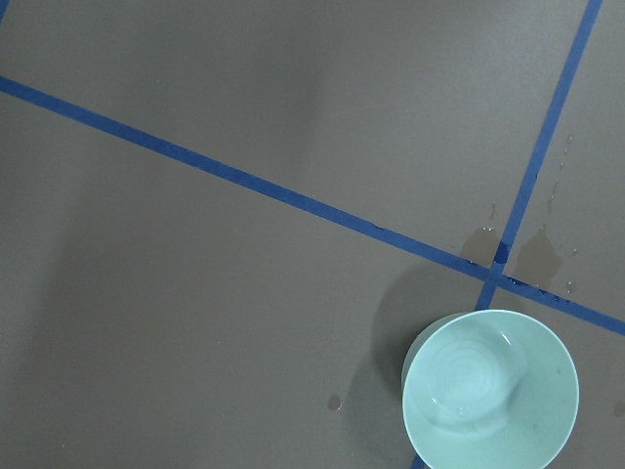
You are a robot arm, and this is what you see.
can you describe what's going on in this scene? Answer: a pale green, round, open container sits near the bottom right of a plain grey surface. blue lines cross the surface, and there are a few darker wet-looking spots near where they meet. nothing seems to be inside the container.
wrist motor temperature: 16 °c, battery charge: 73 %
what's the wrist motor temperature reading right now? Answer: the wrist motor temperature is 16 °c.
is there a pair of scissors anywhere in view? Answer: no, there isn't
What's the z-distance of the surface at (390, 230) from the camera? No need to be exact. Answer: In this image, the depth of the surface at (390, 230) is roughly 33 cm.
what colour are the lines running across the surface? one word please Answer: blue
Distance from camera to the pale green bowl @ (491, 390): does it exceed 56 cm? Answer: No
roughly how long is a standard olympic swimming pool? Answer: about 50 metres
